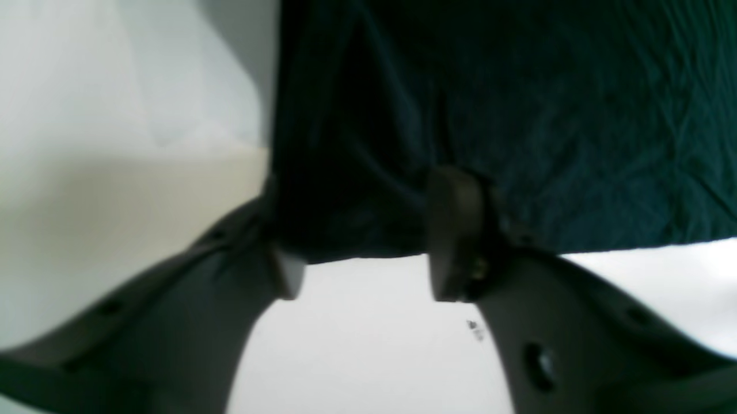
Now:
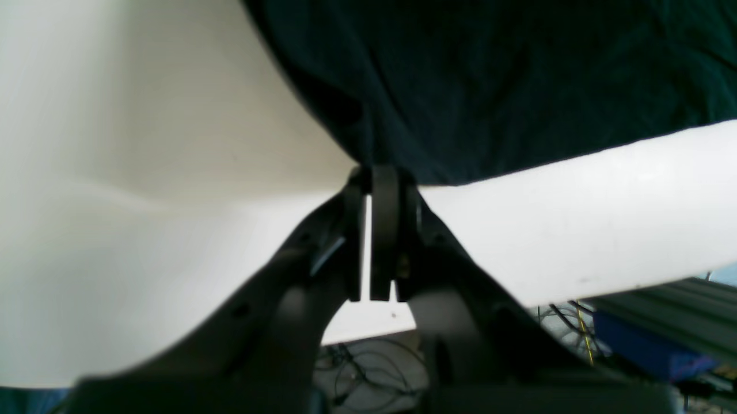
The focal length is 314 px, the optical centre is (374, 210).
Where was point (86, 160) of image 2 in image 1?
[25, 330]
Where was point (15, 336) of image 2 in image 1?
out of view
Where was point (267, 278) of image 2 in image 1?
on the gripper
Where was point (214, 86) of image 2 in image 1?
hidden
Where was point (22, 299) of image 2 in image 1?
out of view
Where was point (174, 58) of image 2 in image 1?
[200, 199]
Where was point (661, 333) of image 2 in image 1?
out of view
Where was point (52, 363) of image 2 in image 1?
out of view
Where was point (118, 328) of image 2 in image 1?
out of view
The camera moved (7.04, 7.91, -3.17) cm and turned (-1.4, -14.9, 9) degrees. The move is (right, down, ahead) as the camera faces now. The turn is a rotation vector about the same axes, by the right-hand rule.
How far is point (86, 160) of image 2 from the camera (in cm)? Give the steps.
In image 1: (25, 330)
Lens distortion: too large to triangulate
Depth by eye ≈ 16.1 cm
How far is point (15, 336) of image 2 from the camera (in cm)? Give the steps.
In image 1: out of view, so can't triangulate
Depth by eye ≈ 16.3 cm
